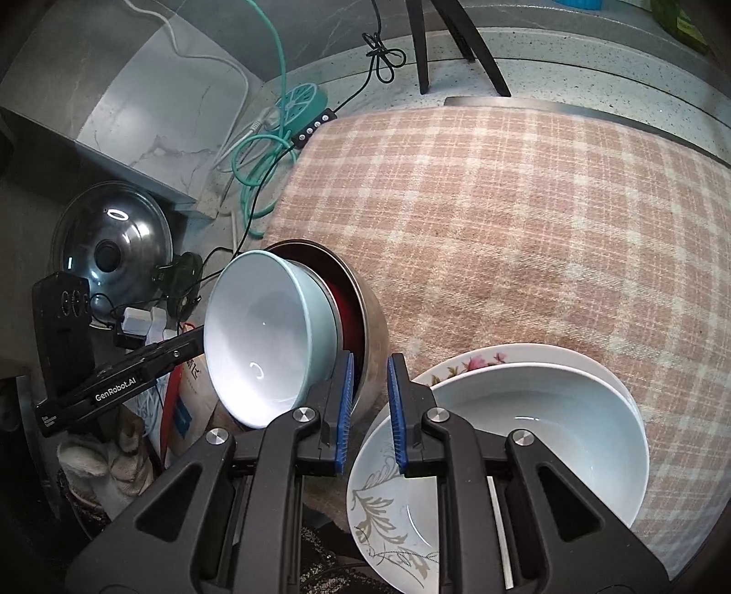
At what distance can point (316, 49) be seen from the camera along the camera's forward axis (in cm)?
34.5

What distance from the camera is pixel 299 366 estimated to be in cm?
15.3

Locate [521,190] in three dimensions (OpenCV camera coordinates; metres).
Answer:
(0.120, -0.076, 0.185)

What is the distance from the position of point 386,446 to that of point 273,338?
3.61 inches

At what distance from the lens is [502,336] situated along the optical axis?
0.17 metres

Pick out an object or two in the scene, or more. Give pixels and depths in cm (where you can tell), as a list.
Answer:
- pot lid (110, 247)
- white bowl (539, 434)
- blue bowl (265, 334): 15.8 cm

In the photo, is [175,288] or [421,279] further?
[175,288]

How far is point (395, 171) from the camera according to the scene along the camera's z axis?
9.69 inches

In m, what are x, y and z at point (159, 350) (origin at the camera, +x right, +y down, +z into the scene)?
(-0.148, 0.044, 0.158)

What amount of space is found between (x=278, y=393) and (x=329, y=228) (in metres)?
0.17

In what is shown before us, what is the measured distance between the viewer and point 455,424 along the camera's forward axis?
74 millimetres

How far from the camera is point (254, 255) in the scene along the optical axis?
0.15 metres

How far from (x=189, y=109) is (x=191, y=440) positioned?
0.55 m

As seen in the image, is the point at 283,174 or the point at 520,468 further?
the point at 283,174

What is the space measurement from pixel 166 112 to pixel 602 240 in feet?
1.98

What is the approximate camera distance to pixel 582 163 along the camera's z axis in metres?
0.16

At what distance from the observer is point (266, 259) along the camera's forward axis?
0.15 m

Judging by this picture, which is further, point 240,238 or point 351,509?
point 240,238
